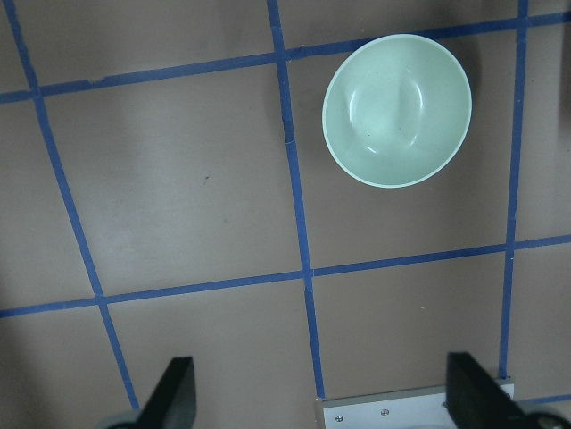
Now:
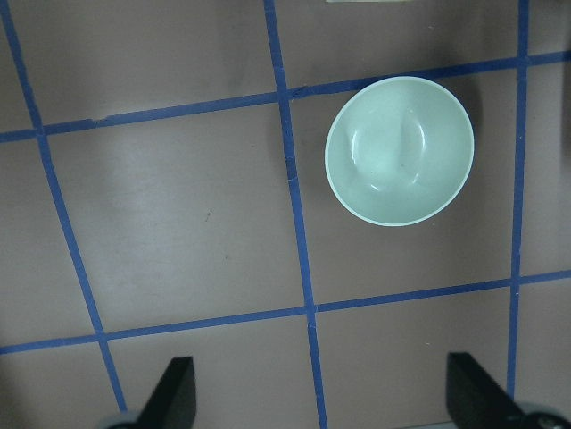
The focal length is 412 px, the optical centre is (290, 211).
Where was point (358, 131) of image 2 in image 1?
[356, 93]
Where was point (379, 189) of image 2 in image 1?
[377, 151]
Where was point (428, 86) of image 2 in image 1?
[428, 44]
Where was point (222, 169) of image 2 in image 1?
[220, 132]
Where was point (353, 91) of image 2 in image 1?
[352, 51]
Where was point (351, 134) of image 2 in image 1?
[349, 95]
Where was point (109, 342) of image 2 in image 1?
[109, 306]
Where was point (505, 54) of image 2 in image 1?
[505, 14]
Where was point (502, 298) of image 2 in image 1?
[497, 263]
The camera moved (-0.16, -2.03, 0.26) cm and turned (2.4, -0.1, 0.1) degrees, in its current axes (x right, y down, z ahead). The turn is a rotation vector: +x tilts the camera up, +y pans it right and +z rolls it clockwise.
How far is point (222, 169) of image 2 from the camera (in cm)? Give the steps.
Same point in image 1: (220, 132)
Lens distortion: small
Corrected for the turn = (220, 132) rotated by (-2.4, 0.1, -0.1) degrees = (221, 150)
Shift in y = 150 − 169 = -19 px
Pixels from centre = 150 − 211 = -61 px
Depth = (focal length × move down − pixels from centre × move ahead) ÷ shift = (412 × (-2.03) − (-61) × 0.26) ÷ (-19) = (-836.36 − (-15.86)) ÷ (-19) = -820.5 ÷ (-19) = 43.2 cm
